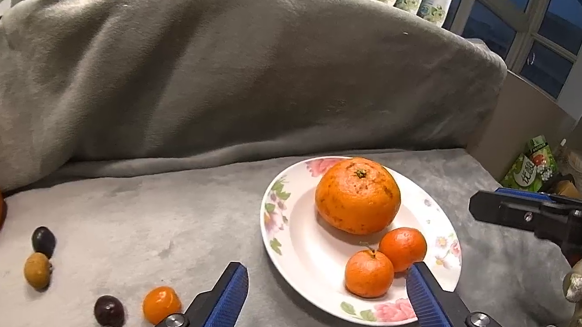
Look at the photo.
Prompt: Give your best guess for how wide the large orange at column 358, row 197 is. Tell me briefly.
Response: 6.9 centimetres

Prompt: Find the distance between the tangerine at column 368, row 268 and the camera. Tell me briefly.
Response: Close to 18.5 centimetres.

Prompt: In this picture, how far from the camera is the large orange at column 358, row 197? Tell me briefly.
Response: That's 20.9 centimetres.

